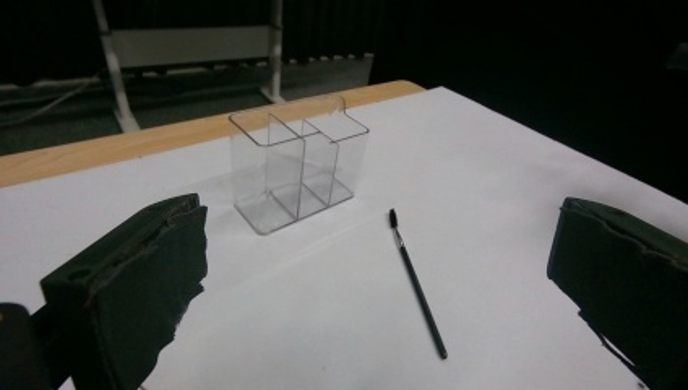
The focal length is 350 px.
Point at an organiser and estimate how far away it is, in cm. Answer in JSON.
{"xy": [299, 142], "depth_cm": 30.2}
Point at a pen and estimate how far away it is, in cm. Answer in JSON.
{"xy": [393, 215], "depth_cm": 38.7}
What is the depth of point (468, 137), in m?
0.586
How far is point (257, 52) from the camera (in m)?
1.803
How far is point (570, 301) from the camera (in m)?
0.337
